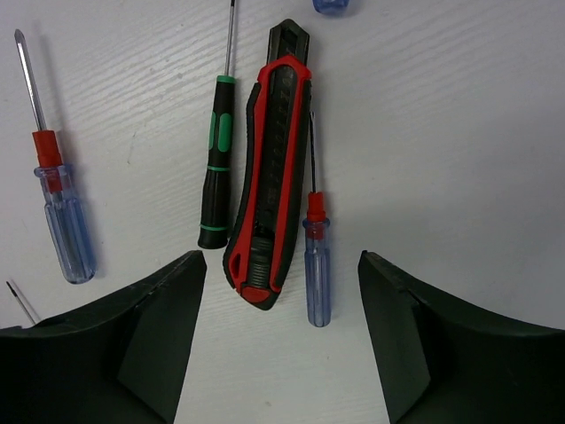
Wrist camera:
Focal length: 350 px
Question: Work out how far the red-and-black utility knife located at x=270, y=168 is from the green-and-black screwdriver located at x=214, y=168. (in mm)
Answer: 32

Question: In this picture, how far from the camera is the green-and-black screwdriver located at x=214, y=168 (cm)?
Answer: 19.4

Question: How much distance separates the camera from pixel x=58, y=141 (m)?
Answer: 0.220

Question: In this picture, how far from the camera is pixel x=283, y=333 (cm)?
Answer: 23.2

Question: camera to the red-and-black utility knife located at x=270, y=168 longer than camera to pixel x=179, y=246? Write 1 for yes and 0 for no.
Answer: 0

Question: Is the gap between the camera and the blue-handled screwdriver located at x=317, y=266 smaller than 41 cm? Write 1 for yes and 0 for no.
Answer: 1

